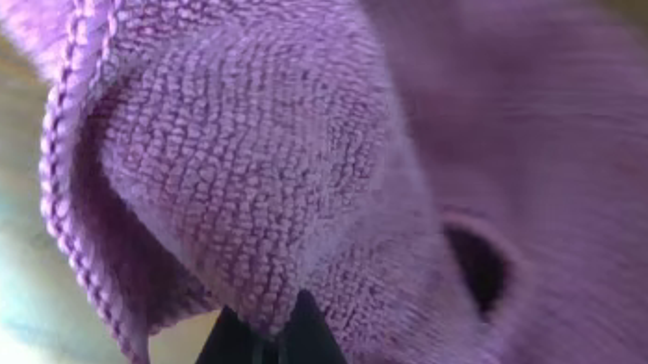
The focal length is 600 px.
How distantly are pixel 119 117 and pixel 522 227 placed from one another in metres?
0.122

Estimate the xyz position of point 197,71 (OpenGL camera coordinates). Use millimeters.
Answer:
(-22, 19, -102)

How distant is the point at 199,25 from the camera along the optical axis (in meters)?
0.107

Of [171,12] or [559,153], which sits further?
[559,153]

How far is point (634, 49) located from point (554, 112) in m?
0.031

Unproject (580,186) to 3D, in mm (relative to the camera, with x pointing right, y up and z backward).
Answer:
(72, -1, -179)

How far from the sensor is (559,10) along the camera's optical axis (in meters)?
0.174

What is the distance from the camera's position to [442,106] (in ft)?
0.550

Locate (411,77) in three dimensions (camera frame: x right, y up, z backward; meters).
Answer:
(0.023, 0.029, -0.164)

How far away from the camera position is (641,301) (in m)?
0.183

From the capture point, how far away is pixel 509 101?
17.3cm

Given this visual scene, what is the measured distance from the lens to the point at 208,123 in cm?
9.9

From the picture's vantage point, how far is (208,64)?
104 millimetres

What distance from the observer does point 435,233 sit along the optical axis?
0.164 metres

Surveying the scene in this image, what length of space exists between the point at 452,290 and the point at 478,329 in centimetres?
1.6

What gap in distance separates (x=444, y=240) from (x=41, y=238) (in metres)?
0.106

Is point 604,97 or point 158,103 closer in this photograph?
point 158,103

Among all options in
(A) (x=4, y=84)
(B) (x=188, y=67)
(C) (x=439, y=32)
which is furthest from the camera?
(C) (x=439, y=32)

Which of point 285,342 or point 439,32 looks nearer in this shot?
point 285,342

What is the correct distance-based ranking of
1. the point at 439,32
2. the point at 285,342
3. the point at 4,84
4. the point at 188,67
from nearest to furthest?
the point at 285,342, the point at 188,67, the point at 4,84, the point at 439,32

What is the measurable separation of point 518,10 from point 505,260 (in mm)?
70

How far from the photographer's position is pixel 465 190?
0.563ft
